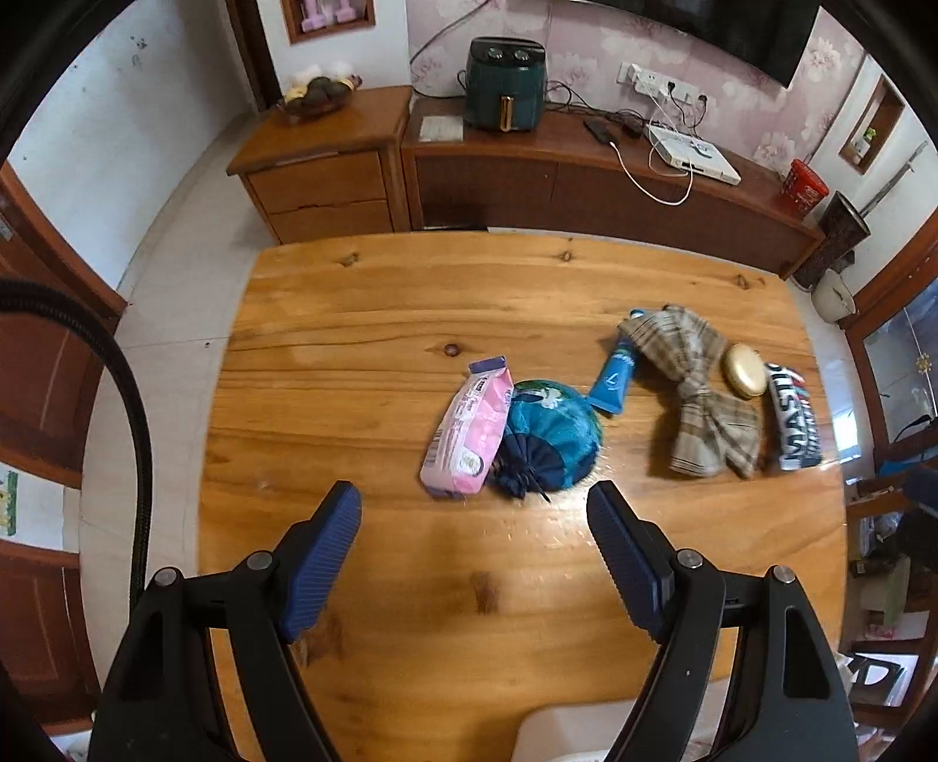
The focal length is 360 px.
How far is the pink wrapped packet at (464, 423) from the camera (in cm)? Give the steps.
Physical size ~ 3.9 cm
Edge pixels: (444, 414), (501, 440)
Size in pixels = sqrt((501 - 444)**2 + (440 - 414)**2) = 63 px
Depth = focal length * physical size / size in pixels = 360 * 3.9 / 63 = 22.3 cm
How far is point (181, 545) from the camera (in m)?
0.80
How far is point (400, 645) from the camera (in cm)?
18.8
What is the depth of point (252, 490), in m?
0.22
